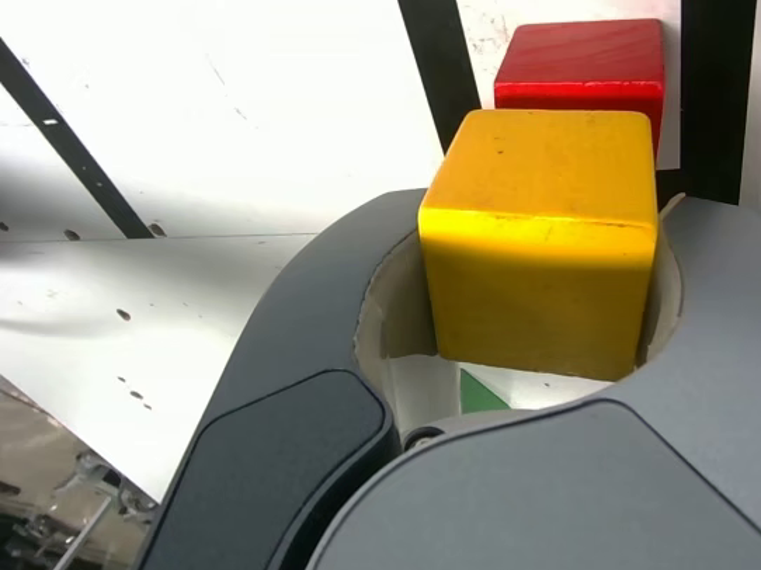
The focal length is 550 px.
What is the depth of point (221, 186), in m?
0.241
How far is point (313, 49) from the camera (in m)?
0.185
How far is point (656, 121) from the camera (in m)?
0.126
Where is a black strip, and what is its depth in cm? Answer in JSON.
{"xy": [132, 223], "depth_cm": 27.7}
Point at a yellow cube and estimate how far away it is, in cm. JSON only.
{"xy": [538, 215], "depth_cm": 8.9}
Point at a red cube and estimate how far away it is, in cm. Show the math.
Location: (569, 65)
Endpoints: (494, 87), (663, 87)
Size in the image = 663 - 494 = 169 px
Physical size ≈ 3.8 cm
Depth = focal length × physical size / size in the image = 550 × 3.8 / 169 = 12.4 cm
